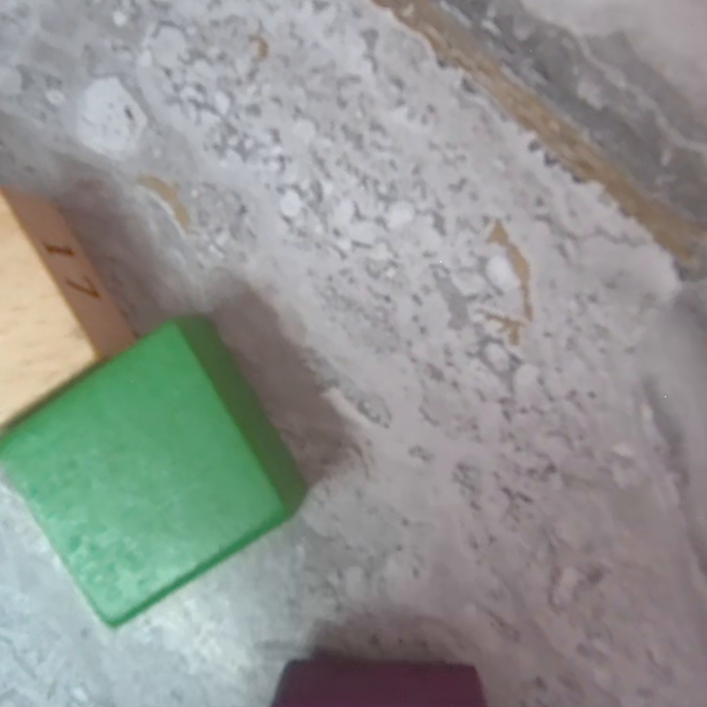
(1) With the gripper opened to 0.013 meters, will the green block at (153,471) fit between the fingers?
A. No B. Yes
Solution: A. No
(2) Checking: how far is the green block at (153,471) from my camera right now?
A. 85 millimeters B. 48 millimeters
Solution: A. 85 millimeters
